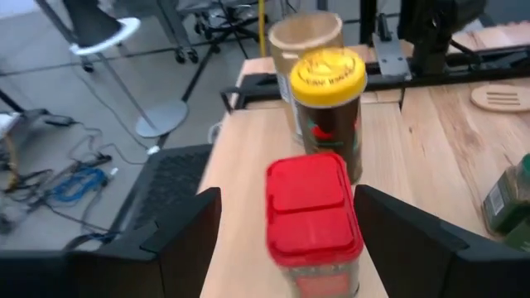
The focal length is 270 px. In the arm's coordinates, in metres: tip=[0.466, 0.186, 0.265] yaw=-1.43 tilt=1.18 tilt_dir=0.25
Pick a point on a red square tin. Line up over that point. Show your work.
Red square tin: pixel (313, 217)
Going straight down, the gripper lands at: (304, 238)
Gap right in the picture ≈ 0.006 m
Gap up in the picture ≈ 0.011 m
Picture right, in the arm's axes = (cos(yaw), sin(yaw)) = (cos(-1.43), sin(-1.43)) = (0.140, -0.990)
Picture up, in the arm's axes = (-sin(yaw), cos(yaw)) = (0.990, 0.140)
Move = gap right × picture right + gap up × picture up = 0.006 × (0.140, -0.990) + 0.011 × (0.990, 0.140) = (0.012, -0.004) m
Target = tip + move = (0.466, 0.186) + (0.012, -0.004) = (0.478, 0.182) m
Distance to move = √(0.012² + (-0.004)²) = 0.013 m
Lined up before moving (within 0.02 m)? 0.013 < 0.02, so yes
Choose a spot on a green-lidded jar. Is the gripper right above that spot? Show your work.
Green-lidded jar: pixel (509, 203)
Going straight down, the gripper lands at: (304, 238)
Gap right in the picture ≈ 0.199 m
Gap up in the picture ≈ 0.098 m
Picture right, in the arm's axes = (cos(yaw), sin(yaw)) = (cos(-1.43), sin(-1.43)) = (0.140, -0.990)
Picture up, in the arm's axes = (-sin(yaw), cos(yaw)) = (0.990, 0.140)
Move = gap right × picture right + gap up × picture up = 0.199 × (0.140, -0.990) + 0.098 × (0.990, 0.140) = (0.125, -0.183) m
Target = tip + move = (0.466, 0.186) + (0.125, -0.183) = (0.591, 0.003) m
Distance to move = √(0.125² + (-0.183)²) = 0.222 m
Lined up (within 0.02 m)? 0.222 ≥ 0.02, so no
